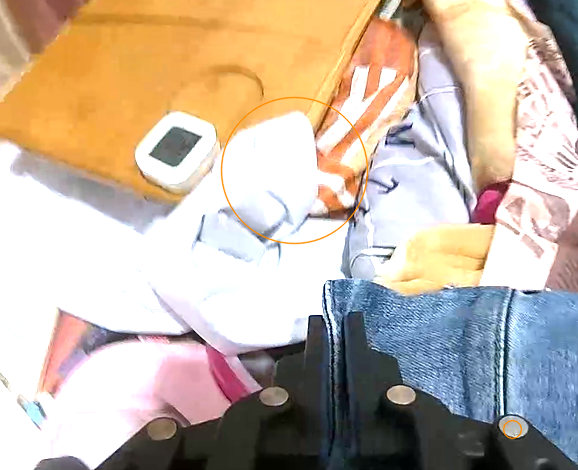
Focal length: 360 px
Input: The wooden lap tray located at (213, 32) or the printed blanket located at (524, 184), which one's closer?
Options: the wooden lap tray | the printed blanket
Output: the printed blanket
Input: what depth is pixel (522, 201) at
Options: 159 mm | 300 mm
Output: 159 mm
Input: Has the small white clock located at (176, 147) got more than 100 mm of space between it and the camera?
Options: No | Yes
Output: Yes
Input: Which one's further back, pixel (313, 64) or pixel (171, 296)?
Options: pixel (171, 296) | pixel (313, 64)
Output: pixel (313, 64)
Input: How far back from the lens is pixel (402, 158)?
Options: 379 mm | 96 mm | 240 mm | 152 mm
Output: 240 mm
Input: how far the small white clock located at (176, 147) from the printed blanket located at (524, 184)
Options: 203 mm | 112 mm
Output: 203 mm
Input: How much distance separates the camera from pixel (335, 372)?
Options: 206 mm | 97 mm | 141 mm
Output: 97 mm
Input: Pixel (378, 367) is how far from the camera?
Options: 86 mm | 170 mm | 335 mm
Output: 86 mm
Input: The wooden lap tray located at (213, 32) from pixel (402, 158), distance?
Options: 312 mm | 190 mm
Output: 190 mm
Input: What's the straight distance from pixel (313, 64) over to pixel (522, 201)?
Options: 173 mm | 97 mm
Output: 173 mm
